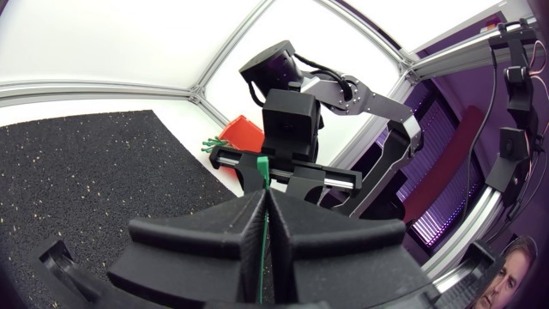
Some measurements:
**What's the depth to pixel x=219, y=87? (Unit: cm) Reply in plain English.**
It's about 88.2 centimeters away.

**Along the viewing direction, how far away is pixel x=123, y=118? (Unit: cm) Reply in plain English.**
Approximately 39.6 centimeters.

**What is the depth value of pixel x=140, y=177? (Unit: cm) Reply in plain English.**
Roughly 31.8 centimeters.

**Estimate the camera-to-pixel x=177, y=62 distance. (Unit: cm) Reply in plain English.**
I'd estimate 65.6 centimeters.

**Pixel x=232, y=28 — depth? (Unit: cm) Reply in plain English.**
77.3 centimeters or so.

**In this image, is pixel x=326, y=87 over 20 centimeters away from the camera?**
Yep

